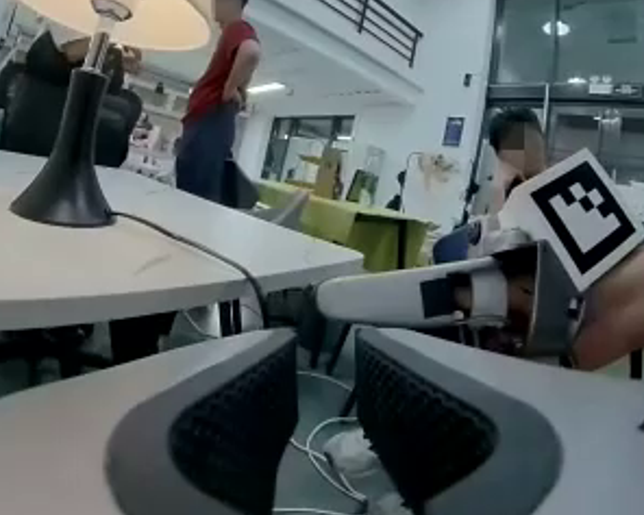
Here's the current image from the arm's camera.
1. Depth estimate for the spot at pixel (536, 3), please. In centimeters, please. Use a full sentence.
In this image, the depth of the spot at pixel (536, 3) is roughly 320 centimeters.
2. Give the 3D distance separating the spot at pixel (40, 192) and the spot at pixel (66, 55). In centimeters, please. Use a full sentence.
A string stretched from the spot at pixel (40, 192) to the spot at pixel (66, 55) would measure 104 centimeters.
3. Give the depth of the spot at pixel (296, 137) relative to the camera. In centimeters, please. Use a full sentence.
In this image, the depth of the spot at pixel (296, 137) is roughly 573 centimeters.
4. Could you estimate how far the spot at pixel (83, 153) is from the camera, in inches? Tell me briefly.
The depth of the spot at pixel (83, 153) is 10 inches.
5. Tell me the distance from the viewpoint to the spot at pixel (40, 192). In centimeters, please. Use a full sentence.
From the viewpoint of this photo, the spot at pixel (40, 192) is 23 centimeters away.
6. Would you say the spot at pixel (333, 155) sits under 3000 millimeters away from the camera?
Yes.
